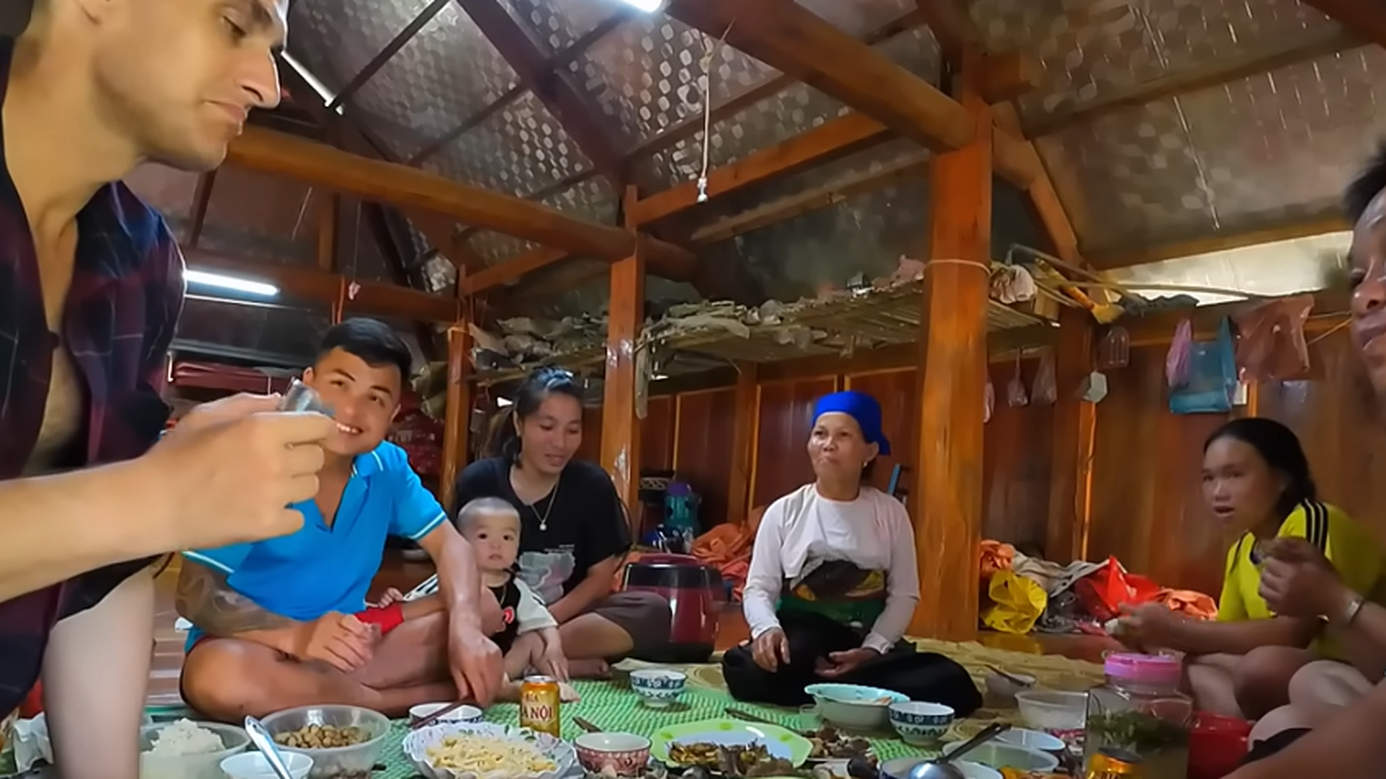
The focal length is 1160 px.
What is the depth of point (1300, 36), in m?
2.80
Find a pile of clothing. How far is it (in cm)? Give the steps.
Pixel: (1067, 593)
Edges: (982, 586), (1218, 607)
Size in the image = sqrt((1218 - 982)**2 + (607 - 586)**2) = 237 px
Real size ~ 69.4 cm
Distance = focal length * real size / size in the image = 1160 * 69.4 / 237 = 339.7 cm
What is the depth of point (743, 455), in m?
4.95
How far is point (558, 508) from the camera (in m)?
2.73
